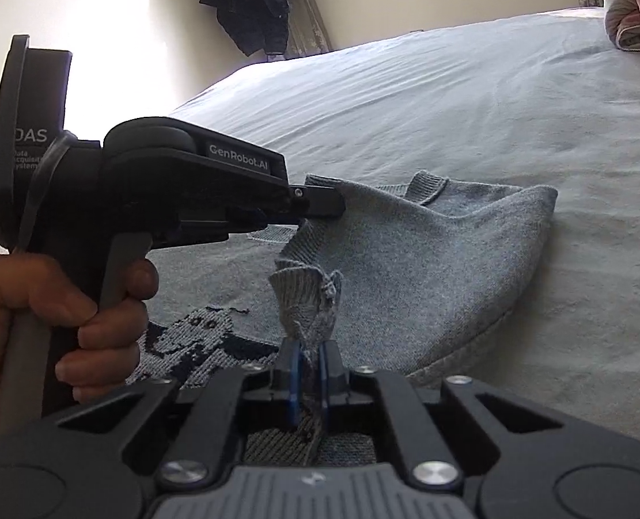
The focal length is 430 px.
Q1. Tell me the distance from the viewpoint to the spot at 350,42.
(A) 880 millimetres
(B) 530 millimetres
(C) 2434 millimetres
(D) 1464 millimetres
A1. C

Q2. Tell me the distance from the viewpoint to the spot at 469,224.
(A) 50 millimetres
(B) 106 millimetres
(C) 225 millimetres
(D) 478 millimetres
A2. C

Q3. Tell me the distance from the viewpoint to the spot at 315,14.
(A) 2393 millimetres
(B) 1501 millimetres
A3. A

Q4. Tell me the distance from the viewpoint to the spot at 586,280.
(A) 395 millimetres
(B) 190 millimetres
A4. B

